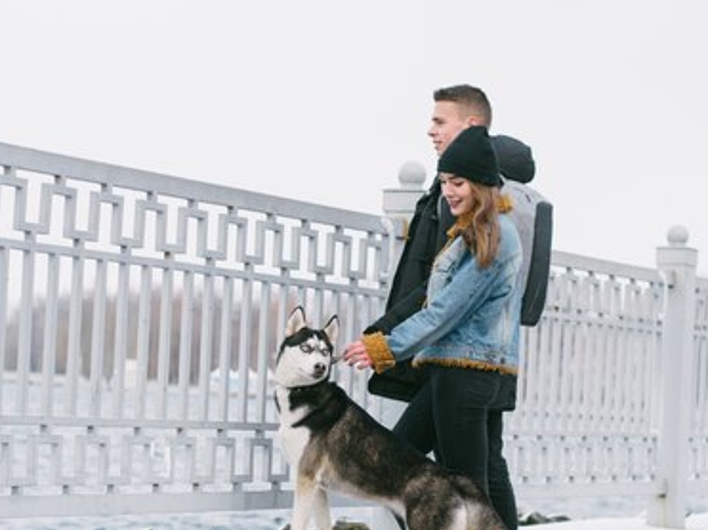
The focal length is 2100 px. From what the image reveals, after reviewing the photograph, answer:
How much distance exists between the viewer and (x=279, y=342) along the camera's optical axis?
8898mm

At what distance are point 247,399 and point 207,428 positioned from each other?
0.32 metres

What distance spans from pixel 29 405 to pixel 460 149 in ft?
6.40

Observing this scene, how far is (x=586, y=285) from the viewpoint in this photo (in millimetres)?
11279

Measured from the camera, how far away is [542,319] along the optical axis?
1073cm

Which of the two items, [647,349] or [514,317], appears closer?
[514,317]

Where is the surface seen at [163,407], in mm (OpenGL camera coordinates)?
(-744, -554, -8154)

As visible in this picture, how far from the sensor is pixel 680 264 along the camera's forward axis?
12108 mm

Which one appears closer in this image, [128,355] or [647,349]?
[128,355]

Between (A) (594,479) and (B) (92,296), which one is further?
(A) (594,479)

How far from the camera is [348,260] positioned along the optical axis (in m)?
9.33

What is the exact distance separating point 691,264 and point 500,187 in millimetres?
3943

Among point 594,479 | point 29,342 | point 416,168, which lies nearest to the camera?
point 29,342

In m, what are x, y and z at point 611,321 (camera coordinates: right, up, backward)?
(1.41, -0.31, -11.52)

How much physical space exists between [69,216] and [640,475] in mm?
5258

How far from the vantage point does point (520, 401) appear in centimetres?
1070

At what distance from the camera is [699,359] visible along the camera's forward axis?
40.9 ft

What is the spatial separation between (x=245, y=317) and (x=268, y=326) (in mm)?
198

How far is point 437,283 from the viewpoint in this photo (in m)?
8.28

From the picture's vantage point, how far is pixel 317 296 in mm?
9092

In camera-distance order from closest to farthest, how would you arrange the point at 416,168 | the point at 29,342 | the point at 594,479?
the point at 29,342 → the point at 416,168 → the point at 594,479

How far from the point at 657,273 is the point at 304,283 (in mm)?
3587

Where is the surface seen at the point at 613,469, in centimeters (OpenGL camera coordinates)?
(144, -114, -1162)
